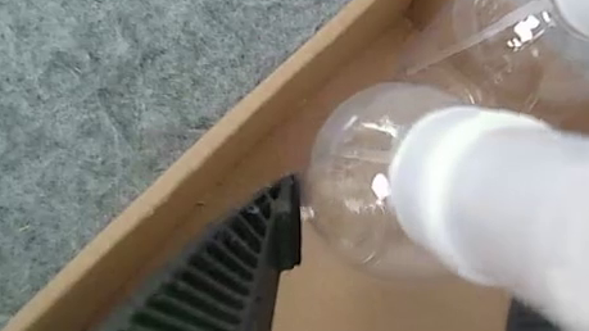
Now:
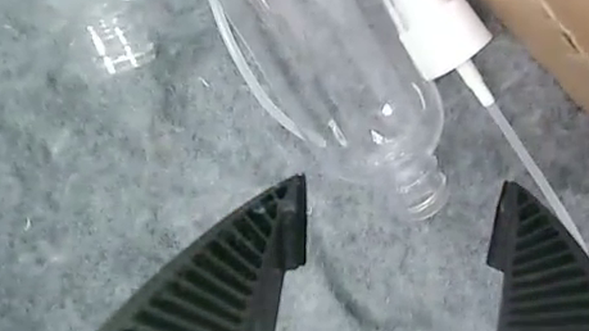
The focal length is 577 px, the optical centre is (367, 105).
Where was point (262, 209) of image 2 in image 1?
on the gripper
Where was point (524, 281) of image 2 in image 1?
on the gripper
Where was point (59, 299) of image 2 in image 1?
out of view
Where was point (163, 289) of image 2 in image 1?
on the gripper
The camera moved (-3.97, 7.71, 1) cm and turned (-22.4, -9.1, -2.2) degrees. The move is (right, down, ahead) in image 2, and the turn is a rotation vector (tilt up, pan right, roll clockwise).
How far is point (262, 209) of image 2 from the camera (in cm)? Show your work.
In image 1: it moves with the camera, so can't triangulate
Depth by eye ≈ 12.0 cm
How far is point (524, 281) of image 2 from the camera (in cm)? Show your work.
In image 1: it moves with the camera, so can't triangulate
Depth by eye ≈ 10.0 cm
